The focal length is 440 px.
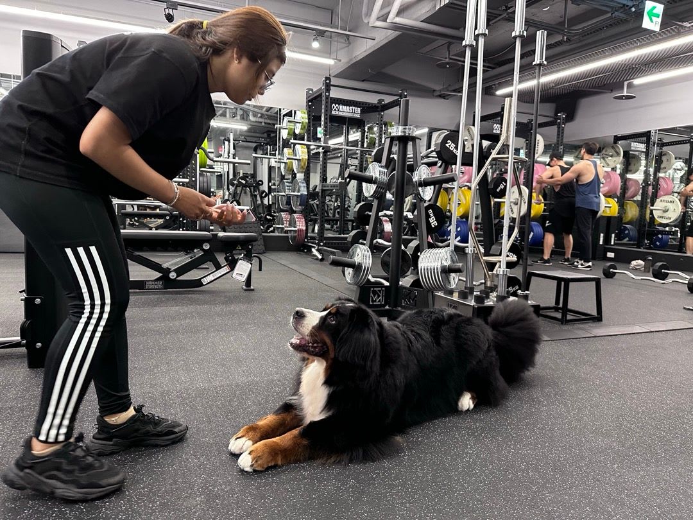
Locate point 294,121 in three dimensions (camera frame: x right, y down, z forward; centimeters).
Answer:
(-84, -222, 705)

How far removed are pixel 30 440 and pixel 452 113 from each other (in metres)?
10.8

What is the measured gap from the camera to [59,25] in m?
7.50

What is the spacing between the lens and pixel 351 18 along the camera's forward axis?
8.48 metres

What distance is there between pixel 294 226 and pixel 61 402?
5811 mm

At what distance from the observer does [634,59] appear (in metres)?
6.51

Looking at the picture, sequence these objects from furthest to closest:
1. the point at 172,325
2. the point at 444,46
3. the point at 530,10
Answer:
the point at 444,46
the point at 530,10
the point at 172,325

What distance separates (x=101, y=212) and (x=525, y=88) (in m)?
9.09

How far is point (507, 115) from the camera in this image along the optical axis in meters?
2.75

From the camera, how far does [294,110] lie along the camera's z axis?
28.2 feet

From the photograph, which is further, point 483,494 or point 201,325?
point 201,325

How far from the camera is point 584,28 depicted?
669 cm

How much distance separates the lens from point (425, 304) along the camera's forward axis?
3090mm

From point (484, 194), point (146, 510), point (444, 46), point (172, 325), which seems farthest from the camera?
point (444, 46)

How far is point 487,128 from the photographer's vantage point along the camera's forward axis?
859 centimetres

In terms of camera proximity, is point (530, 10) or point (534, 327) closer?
point (534, 327)

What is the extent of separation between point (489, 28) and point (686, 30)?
9.00 feet

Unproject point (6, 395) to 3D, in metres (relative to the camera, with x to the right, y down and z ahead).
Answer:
(-1.26, 0.50, 1.63)

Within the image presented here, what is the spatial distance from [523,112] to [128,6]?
8725 millimetres

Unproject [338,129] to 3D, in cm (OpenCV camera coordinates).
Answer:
(-22, -357, 1203)

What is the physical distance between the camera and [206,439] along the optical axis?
1399 mm

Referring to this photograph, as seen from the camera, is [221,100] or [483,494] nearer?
[483,494]

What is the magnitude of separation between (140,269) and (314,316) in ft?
13.6
